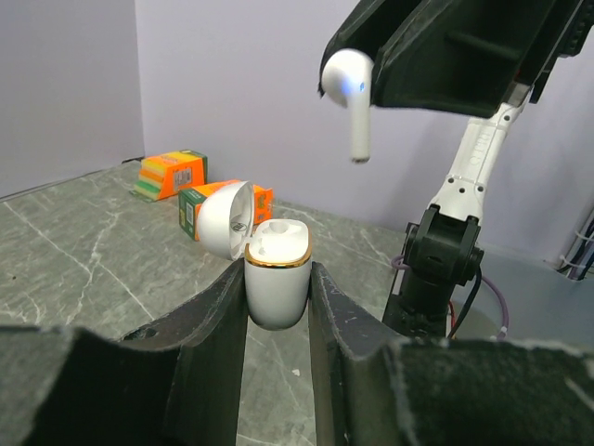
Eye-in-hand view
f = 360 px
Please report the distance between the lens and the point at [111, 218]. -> 66.1 centimeters
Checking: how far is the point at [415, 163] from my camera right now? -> 71.7 centimeters
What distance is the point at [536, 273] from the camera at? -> 65.2 centimeters
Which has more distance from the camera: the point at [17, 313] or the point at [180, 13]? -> the point at [180, 13]
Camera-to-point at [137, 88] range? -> 90.3 centimeters
